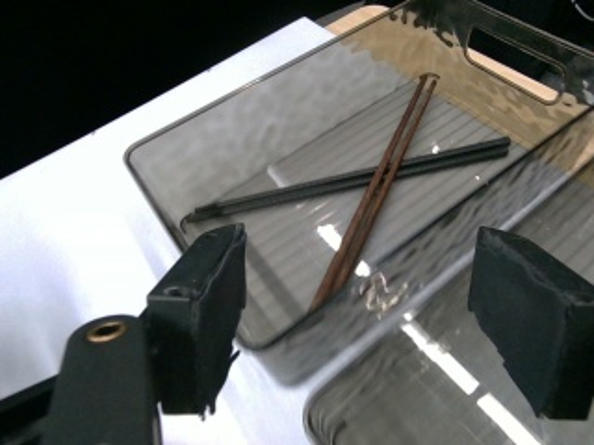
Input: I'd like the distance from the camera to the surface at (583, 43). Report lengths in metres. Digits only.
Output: 1.290
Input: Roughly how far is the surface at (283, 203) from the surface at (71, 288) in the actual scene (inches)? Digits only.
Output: 6.3
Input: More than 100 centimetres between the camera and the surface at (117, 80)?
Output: no
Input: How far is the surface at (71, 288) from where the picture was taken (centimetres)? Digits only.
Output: 29.0
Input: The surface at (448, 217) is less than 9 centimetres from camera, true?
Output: no
